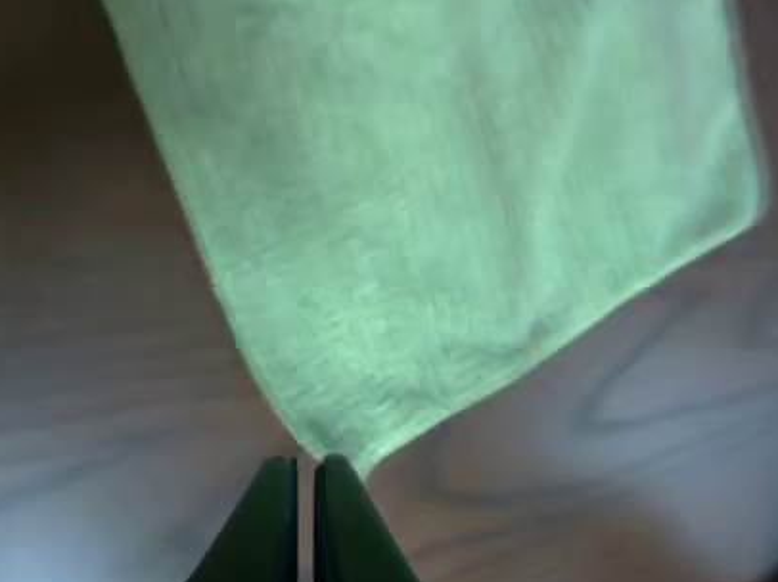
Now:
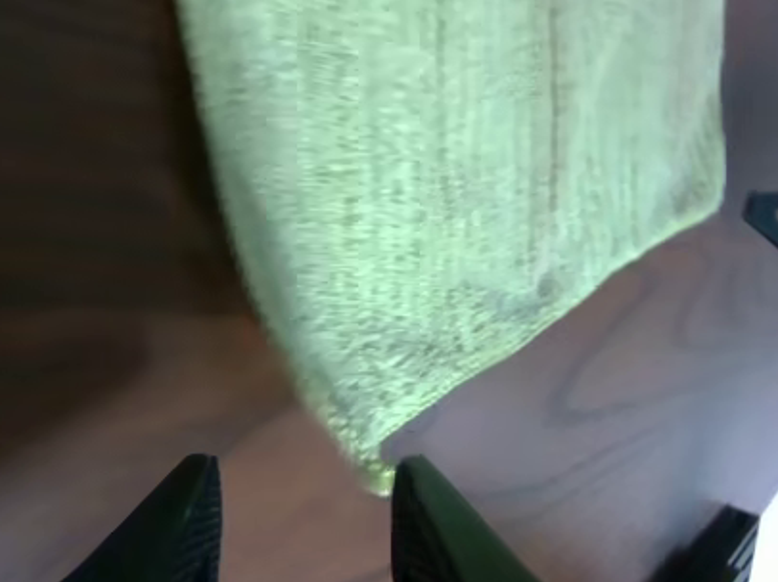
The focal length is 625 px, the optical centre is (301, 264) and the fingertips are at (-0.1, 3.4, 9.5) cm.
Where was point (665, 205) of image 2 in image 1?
[684, 232]
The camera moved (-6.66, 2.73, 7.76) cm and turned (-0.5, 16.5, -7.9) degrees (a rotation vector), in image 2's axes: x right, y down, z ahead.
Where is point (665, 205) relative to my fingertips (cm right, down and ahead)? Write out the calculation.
In image 1: (684, 232)
Lens distortion: small
With the camera's turn undone = (684, 232) rotated by (0.5, -16.5, 7.9) degrees = (470, 266)
Disparity in x = 470 − 665 = -195 px
Pixels from centre = 470 − 301 = 169 px
Depth = (focal length × move right − pixels from centre × move ahead) ÷ disparity = (625 × (-6.66) − 169 × 7.76) ÷ (-195) = (-4162.5 − 1311.44) ÷ (-195) = -5473.94 ÷ (-195) = 28.1 cm
Right of the camera ≈ 16.6 cm
Down from the camera ≈ -2.7 cm
Offset = (right, down, depth) − fingertips = (16.6, -2.7, 28.1) − (-0.1, 3.4, 9.5) = (16.7, -6.1, 18.6) cm
Between the fingers? no
